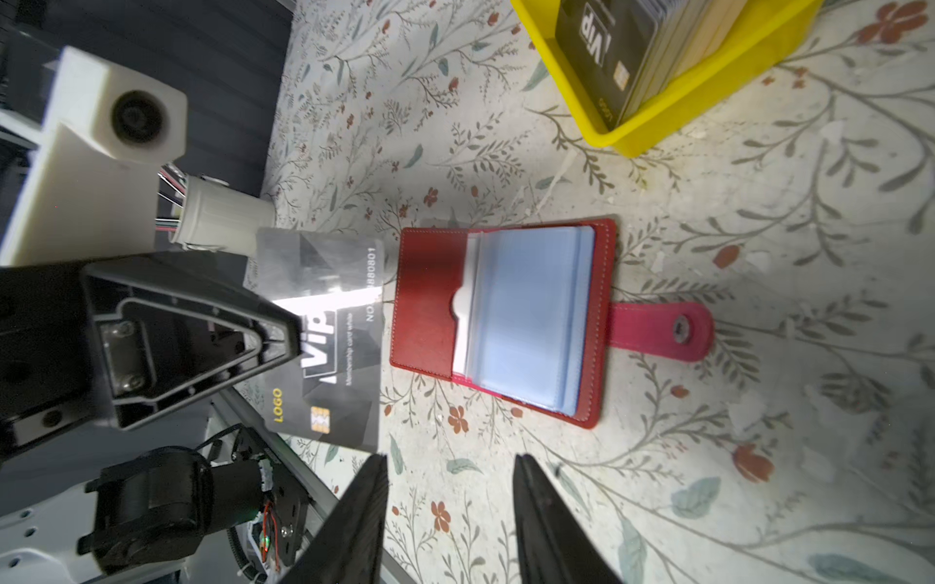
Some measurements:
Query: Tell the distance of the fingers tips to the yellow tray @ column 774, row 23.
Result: 0.182 meters.
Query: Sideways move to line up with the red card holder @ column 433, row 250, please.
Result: Left: 0.017 meters.
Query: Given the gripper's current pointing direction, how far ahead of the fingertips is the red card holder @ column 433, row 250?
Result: 0.168 meters.
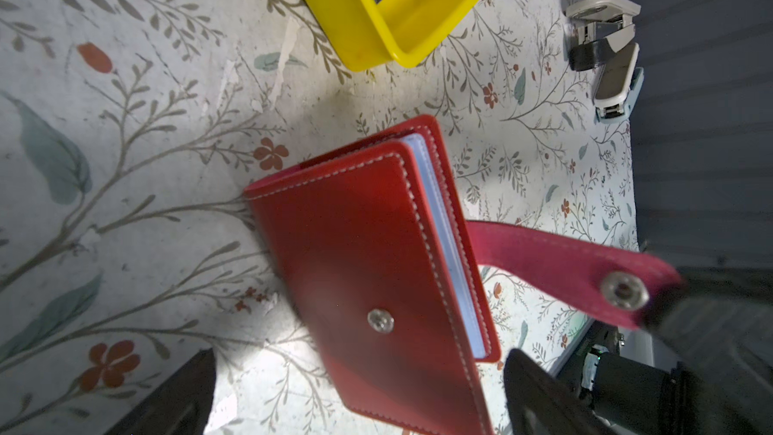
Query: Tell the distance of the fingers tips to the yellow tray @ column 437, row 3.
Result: 0.167 meters.
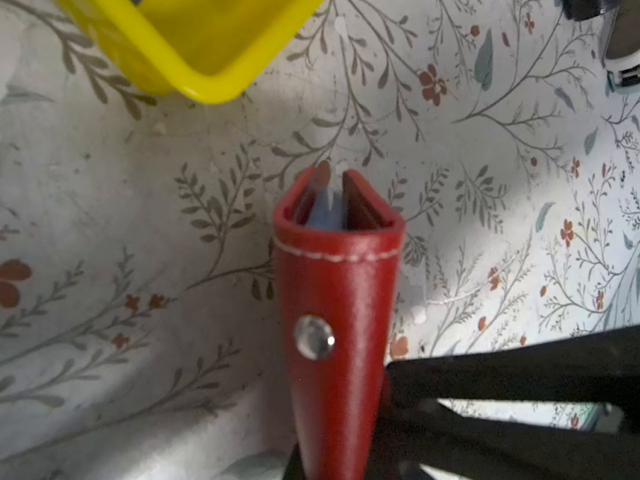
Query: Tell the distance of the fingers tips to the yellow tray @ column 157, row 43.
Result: 0.092 meters.
